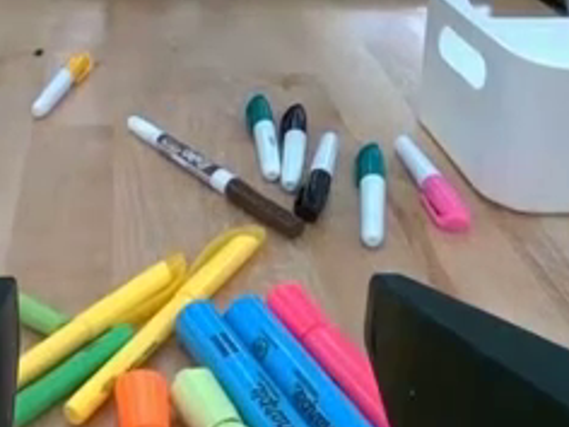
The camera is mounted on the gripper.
Depth-wise, of the point at (312, 73) and the point at (372, 230), the nearer is the point at (372, 230).
Measured in 3D, the distance from the point at (372, 230) to the point at (153, 254) is 4.1 in.
Comparing the point at (119, 348) with the point at (6, 230), the object at greater depth is the point at (6, 230).
The actual distance between the point at (6, 230) and the point at (312, 73) is close to 10.8 in.
Measured in 3D, the distance from the point at (119, 348) to the point at (517, 351) is 9.3 in.
Seen from the camera, the point at (517, 351) lies at a depth of 3.4 in.
From the viewpoint of this photo, the point at (186, 259) is 14.3 in away.
Looking through the camera, the point at (153, 254) is about 14.2 in away.
